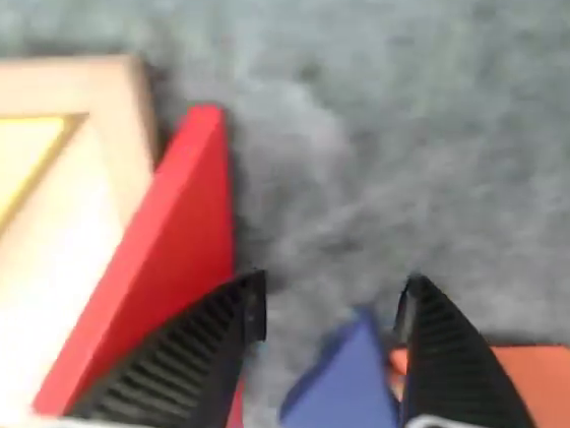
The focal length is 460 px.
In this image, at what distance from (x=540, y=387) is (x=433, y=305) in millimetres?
40

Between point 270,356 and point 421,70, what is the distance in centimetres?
8.4

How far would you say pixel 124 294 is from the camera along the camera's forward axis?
0.08 meters

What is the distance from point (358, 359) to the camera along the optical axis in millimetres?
124

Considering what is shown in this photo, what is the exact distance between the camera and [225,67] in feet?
0.31

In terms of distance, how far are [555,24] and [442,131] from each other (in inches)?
1.11

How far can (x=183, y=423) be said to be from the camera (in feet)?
0.25

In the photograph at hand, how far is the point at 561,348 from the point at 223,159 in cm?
10.4

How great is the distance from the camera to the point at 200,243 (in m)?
0.10

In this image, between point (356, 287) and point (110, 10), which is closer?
point (110, 10)

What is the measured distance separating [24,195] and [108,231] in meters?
0.02

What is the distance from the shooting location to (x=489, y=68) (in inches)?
3.67

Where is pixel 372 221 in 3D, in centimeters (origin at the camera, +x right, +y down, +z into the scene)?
(2.1, 0.2, 11.0)

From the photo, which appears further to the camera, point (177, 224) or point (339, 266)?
point (339, 266)

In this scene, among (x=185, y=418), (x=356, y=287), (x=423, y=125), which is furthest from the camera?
(x=356, y=287)

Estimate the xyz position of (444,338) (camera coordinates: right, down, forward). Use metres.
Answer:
(0.034, 0.026, 0.099)

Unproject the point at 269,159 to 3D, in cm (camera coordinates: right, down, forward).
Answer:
(-0.3, -1.2, 10.4)

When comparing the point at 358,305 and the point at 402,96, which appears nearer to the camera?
the point at 402,96

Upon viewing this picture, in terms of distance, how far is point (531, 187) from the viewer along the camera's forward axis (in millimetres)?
105

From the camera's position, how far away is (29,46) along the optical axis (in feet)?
0.31

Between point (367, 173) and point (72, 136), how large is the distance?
6.6 cm

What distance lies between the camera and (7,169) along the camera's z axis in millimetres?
99

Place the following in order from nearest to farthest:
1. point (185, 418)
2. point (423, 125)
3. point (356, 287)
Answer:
point (185, 418) → point (423, 125) → point (356, 287)
